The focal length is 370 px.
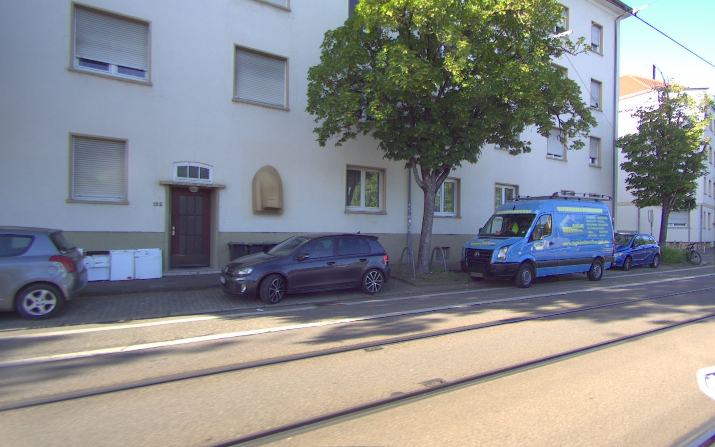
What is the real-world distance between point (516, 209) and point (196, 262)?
10.0 meters

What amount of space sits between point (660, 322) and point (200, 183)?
10.9 meters

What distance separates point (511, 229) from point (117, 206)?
461 inches

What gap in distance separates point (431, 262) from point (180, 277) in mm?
9191

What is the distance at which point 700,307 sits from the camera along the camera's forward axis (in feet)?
24.0

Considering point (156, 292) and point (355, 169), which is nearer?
point (156, 292)

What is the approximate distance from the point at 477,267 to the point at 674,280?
6471 mm

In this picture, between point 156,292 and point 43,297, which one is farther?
point 156,292

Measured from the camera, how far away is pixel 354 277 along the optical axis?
8859 mm

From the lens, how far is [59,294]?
6471 mm

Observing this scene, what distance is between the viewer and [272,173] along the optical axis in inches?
488

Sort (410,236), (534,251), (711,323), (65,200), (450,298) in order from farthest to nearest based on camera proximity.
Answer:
(410,236) → (534,251) → (65,200) → (450,298) → (711,323)

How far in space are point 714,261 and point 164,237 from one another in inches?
1001

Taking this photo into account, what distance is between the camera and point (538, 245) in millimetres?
10805

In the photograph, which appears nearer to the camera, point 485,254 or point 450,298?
point 450,298

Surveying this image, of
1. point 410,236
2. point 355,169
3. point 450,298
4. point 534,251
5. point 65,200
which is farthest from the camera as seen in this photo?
point 410,236

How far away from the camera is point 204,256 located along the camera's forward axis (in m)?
11.3

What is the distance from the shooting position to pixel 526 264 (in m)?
10.5

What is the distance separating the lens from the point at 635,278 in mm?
12412

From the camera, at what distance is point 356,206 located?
13.6 meters

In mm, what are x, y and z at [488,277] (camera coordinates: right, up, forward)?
(4268, -1651, 12242)

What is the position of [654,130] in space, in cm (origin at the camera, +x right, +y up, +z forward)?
(1568, 486, 1950)

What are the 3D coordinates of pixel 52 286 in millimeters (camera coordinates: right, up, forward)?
(-5322, -999, 6338)
